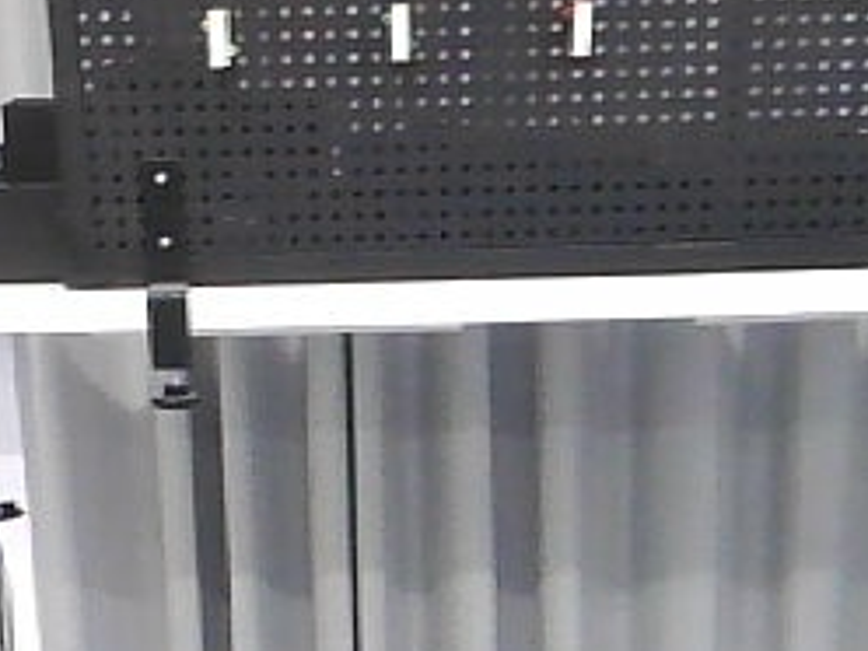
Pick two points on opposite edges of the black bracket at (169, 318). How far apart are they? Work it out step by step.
True size ≈ 17.5 cm
Edge pixels: (160, 162), (175, 406)
Size in the image = √((175 - 160)² + (406 - 162)²) = 244 px
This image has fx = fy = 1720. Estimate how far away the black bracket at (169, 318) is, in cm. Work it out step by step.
Distance = focal length × true size / size in the image = 1720 × 17.5 / 244 = 123.4 cm
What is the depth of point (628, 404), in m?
2.02
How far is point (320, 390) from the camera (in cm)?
198.4
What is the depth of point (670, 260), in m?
1.27
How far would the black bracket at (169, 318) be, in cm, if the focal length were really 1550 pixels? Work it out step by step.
Distance = focal length × true size / size in the image = 1550 × 17.5 / 244 = 111.2 cm
